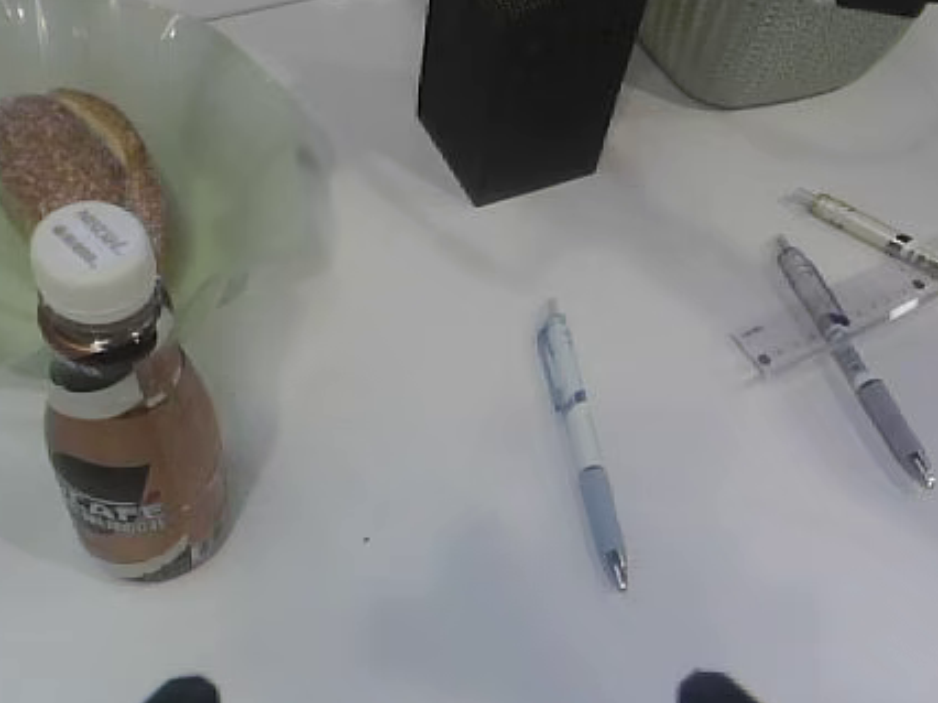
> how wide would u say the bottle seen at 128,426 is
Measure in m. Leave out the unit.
0.047
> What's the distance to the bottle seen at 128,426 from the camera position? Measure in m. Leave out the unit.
0.337
